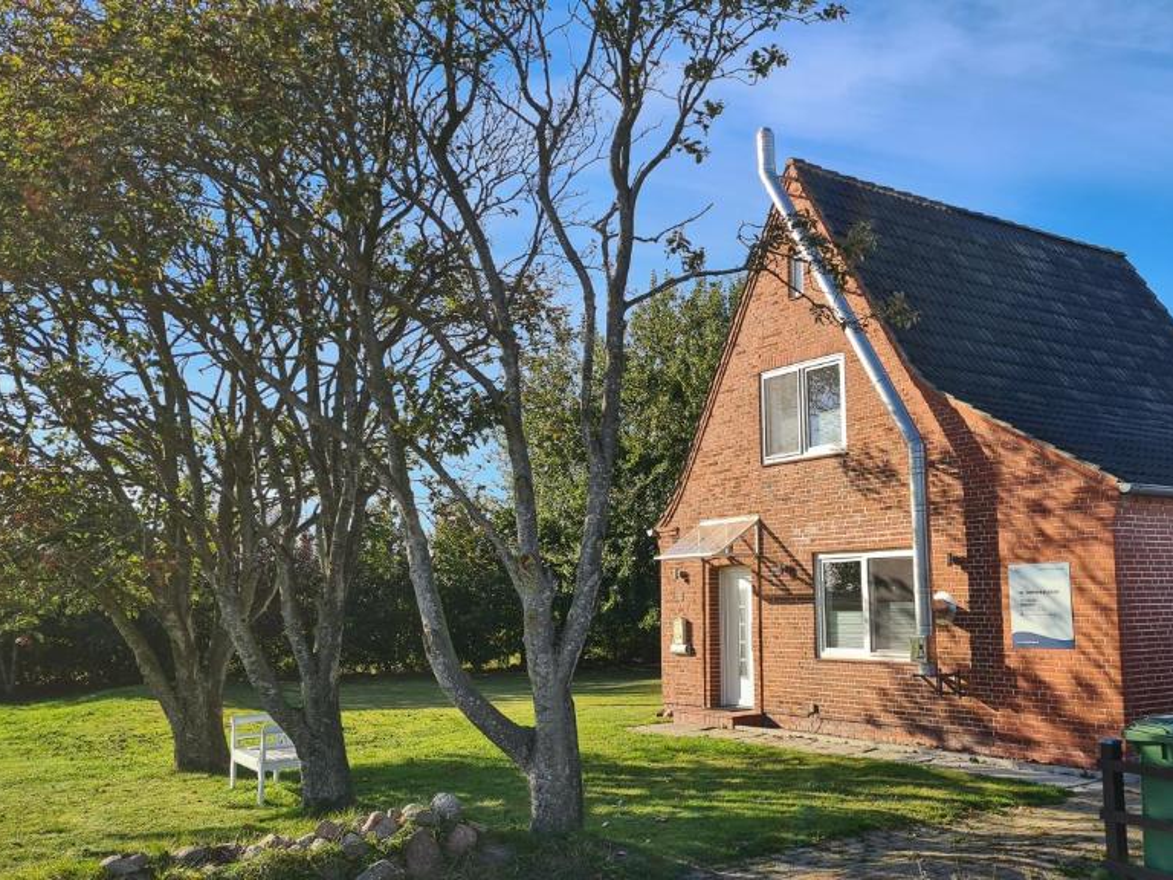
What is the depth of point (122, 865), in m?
8.13
